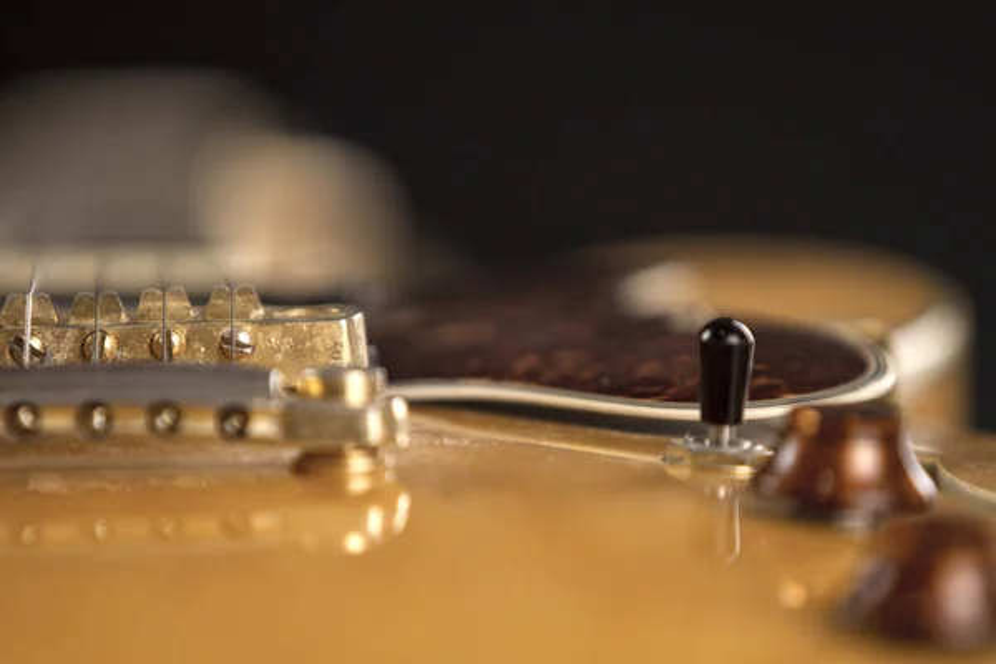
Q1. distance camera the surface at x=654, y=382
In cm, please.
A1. 33.5

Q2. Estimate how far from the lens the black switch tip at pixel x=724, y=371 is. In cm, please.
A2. 29.5

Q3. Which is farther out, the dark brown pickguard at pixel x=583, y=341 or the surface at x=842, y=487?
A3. dark brown pickguard at pixel x=583, y=341

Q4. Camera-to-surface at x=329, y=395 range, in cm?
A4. 28.4

